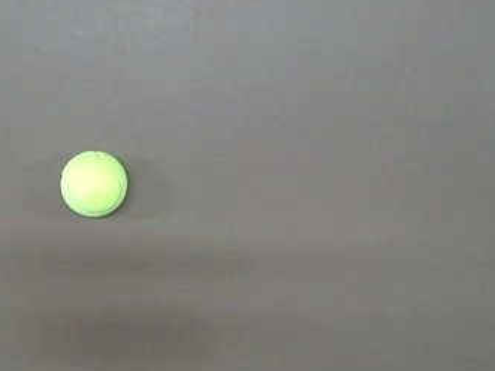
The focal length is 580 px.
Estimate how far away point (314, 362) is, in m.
0.65
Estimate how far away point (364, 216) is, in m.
0.62
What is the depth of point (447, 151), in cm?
61.3
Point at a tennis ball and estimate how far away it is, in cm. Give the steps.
Pixel: (94, 175)
Endpoints: (60, 184), (126, 184)
Size in the image = 126 − 60 = 66 px
Actual size ≈ 6.5 cm
Distance from the camera = focal length × actual size / size in the image = 580 × 6.5 / 66 = 57.1 cm
